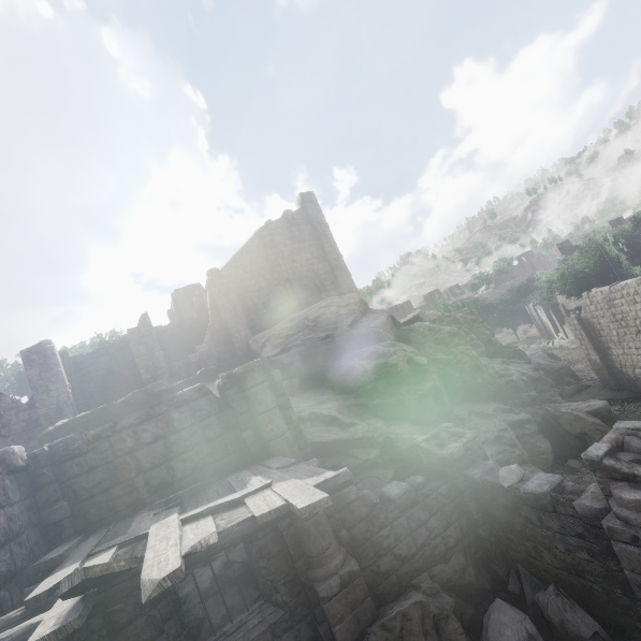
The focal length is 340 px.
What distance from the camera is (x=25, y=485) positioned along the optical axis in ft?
19.2

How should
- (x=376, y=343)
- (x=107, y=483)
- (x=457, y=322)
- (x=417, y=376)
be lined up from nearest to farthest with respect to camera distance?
(x=107, y=483) < (x=417, y=376) < (x=376, y=343) < (x=457, y=322)

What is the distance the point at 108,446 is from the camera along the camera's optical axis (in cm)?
684

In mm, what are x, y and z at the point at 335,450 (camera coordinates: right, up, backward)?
(503, -4478, -11709)

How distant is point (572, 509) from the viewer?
6.85 meters

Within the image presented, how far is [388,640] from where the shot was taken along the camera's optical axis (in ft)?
21.3

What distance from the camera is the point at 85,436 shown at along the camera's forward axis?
6742 millimetres

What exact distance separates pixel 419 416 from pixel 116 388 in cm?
1944

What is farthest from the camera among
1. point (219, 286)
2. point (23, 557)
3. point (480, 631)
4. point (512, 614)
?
point (219, 286)

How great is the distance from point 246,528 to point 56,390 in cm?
1750

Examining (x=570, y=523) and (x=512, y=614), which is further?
(x=512, y=614)

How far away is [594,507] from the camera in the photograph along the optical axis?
6.35m

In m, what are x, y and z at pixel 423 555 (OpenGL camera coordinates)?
(2.59, -5.94, -8.57)

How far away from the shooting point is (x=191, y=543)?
11.7 feet

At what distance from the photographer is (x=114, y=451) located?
6.85 m

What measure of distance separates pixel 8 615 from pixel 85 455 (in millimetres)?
3473

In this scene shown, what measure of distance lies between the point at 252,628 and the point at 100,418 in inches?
439

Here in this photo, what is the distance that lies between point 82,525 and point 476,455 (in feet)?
31.0

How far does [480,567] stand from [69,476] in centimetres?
997

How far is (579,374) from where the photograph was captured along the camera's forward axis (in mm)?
31577

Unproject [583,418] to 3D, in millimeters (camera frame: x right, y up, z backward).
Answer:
(11611, -4343, -15237)

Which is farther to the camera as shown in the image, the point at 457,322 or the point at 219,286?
the point at 457,322

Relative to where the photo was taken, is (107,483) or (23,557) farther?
(107,483)
